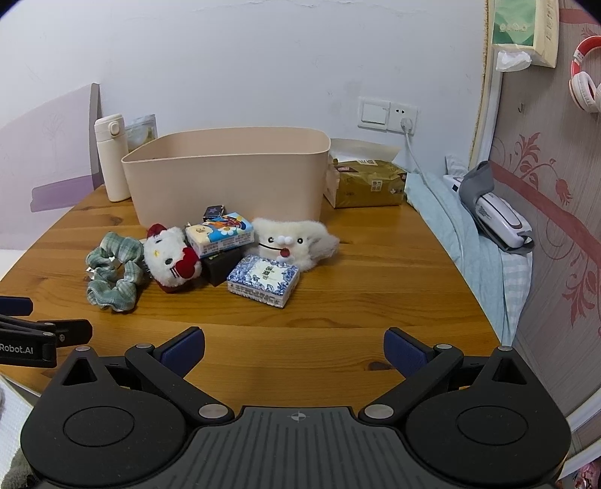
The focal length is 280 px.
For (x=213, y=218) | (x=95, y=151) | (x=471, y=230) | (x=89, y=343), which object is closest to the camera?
(x=89, y=343)

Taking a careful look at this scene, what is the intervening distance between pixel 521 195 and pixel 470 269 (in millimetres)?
336

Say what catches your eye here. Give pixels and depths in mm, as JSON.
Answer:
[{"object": "pink bin", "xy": [229, 177], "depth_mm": 315}]

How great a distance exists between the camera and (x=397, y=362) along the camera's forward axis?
0.116 meters

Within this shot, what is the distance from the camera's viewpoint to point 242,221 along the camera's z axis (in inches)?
12.07

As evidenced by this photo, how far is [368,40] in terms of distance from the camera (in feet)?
1.800

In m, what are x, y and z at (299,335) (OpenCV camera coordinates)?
(0.003, 0.063, 0.251)

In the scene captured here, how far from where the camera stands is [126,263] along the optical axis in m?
0.271

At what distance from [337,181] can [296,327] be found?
264 millimetres

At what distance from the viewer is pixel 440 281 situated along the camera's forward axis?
315mm

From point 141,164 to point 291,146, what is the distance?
10.64 inches

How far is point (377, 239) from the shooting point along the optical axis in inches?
15.24

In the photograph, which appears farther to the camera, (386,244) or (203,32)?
(203,32)

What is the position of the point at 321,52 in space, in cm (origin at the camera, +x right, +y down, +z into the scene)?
(6.5, -55.6, 57.8)

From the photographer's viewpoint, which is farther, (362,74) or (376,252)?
(362,74)

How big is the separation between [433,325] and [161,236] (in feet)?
0.990

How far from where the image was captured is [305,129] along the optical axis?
1.495 feet

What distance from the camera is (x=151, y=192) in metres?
0.329
